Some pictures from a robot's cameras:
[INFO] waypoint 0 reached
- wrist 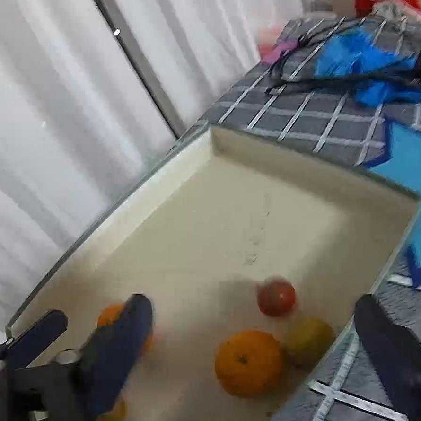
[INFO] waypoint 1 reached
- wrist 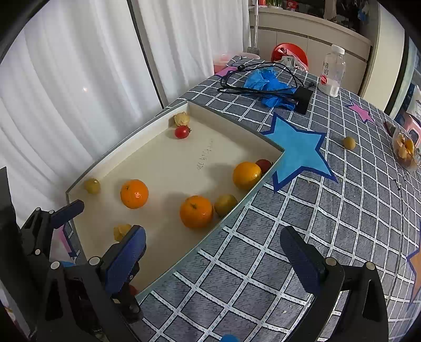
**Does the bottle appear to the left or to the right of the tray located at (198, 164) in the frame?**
right

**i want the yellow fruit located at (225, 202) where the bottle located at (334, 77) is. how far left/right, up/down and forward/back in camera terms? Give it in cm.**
32.0 to the right, 30.6 up, 11.0 forward

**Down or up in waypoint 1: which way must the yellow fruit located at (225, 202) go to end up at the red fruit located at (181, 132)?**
up

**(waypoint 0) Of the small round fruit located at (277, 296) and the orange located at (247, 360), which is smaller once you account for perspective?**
small round fruit

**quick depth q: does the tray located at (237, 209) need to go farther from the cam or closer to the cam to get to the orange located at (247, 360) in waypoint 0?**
closer

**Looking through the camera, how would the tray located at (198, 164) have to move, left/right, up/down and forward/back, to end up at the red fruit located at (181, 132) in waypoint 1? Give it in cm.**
3.0 to the left, 5.7 up, 2.6 forward

